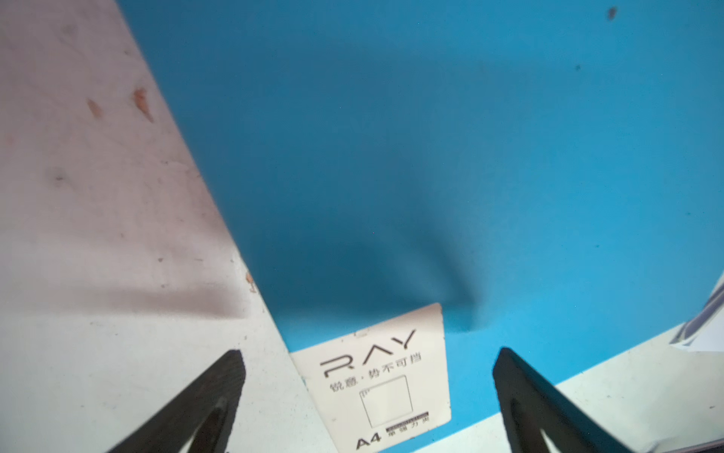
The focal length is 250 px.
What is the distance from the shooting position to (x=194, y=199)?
8.4cm

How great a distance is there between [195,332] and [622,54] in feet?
0.559

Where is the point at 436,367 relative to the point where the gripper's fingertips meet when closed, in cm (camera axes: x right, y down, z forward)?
(3.2, 0.8, 1.7)

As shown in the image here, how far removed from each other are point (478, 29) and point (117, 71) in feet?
0.306

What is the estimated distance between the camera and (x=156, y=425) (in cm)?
6.1

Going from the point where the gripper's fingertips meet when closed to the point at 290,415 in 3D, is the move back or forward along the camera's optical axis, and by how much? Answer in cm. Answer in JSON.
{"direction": "forward", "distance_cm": 4.9}

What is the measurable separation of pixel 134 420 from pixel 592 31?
0.226 m

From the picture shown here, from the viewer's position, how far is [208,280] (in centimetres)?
9.8

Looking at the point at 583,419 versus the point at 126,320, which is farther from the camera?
the point at 126,320

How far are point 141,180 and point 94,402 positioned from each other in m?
0.110

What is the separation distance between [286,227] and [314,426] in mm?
137

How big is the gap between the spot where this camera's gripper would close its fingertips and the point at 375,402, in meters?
0.029

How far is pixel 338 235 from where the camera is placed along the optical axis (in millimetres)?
76

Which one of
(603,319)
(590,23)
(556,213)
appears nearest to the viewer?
(590,23)

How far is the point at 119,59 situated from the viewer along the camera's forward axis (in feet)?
0.216

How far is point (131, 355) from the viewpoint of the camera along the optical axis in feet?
0.352

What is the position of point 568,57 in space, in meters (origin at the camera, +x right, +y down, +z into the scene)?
(0.053, -0.040, 0.065)

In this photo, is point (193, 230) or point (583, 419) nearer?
point (583, 419)

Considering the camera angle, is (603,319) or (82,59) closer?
(82,59)

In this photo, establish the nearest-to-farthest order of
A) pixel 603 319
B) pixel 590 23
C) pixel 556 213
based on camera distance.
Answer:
pixel 590 23 → pixel 556 213 → pixel 603 319

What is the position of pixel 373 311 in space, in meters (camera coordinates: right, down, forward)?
(0.003, 0.029, 0.090)

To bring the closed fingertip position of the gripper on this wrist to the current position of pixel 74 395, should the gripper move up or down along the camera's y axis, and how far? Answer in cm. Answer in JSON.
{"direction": "down", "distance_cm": 2.0}

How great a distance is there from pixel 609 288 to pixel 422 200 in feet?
0.354

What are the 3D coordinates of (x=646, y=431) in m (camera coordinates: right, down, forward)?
(0.270, 0.187, 0.242)

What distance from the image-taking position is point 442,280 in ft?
0.302

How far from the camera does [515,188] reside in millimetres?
80

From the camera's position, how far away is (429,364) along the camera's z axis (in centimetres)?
10.9
